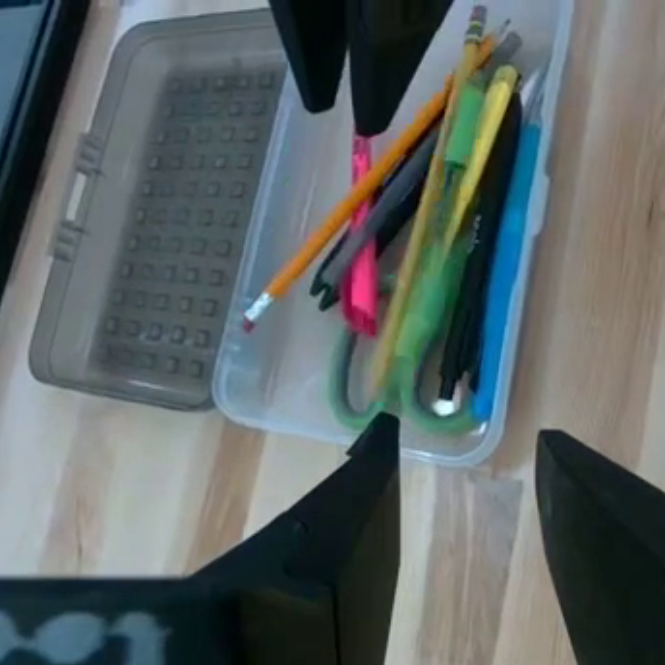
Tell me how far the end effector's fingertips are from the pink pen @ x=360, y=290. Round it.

I estimate 18 centimeters.

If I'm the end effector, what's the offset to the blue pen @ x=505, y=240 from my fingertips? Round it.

Go 3 centimeters to the right, 1 centimeter up and 17 centimeters forward.

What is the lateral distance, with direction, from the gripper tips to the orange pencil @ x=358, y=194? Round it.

About 4 centimeters to the left.

